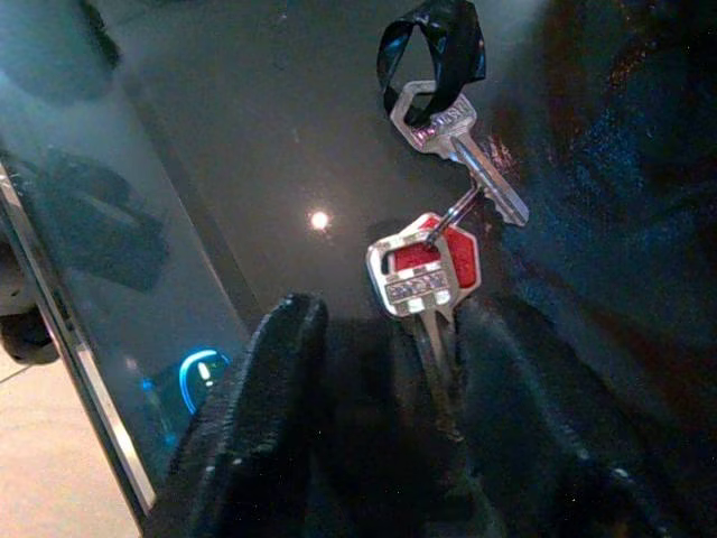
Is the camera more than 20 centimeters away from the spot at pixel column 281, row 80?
no
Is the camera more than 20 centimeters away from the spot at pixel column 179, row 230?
no
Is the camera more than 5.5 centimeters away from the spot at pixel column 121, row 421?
yes
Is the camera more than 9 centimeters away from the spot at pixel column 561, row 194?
yes
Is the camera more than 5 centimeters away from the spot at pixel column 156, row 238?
yes
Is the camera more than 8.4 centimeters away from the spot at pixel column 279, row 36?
yes
